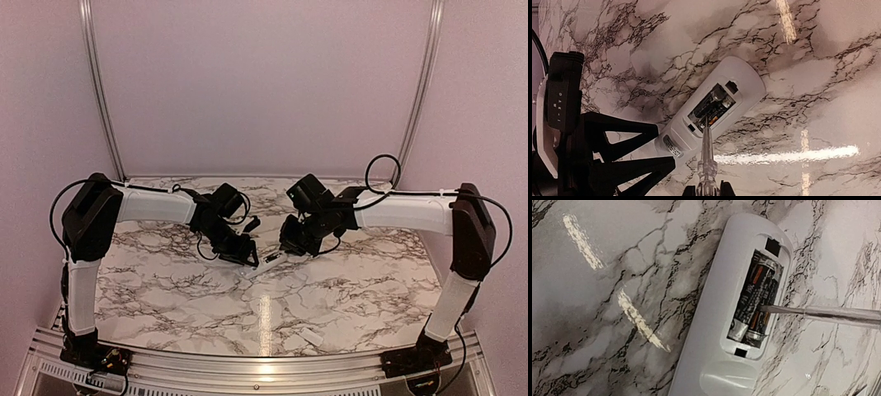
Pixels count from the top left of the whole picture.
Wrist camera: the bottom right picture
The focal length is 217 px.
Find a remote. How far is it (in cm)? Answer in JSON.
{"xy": [695, 370], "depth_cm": 9.5}
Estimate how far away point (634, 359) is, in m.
0.098
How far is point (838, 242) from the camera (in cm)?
17.3
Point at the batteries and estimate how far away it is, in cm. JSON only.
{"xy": [753, 301], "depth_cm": 10.2}
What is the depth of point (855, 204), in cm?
19.1
